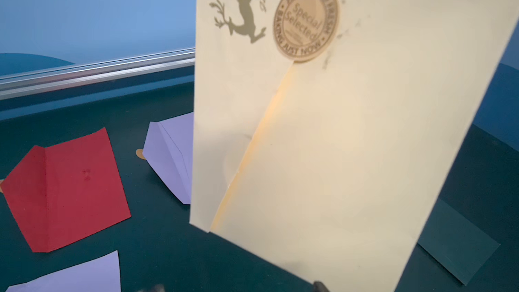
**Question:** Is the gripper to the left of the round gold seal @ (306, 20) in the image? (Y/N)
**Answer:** Y

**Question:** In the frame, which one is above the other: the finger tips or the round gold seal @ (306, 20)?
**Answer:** The round gold seal @ (306, 20)

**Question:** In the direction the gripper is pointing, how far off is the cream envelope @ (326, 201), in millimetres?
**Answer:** 29 millimetres

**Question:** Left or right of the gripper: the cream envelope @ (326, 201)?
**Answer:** Right

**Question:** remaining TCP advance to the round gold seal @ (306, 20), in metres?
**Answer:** 0.043 metres

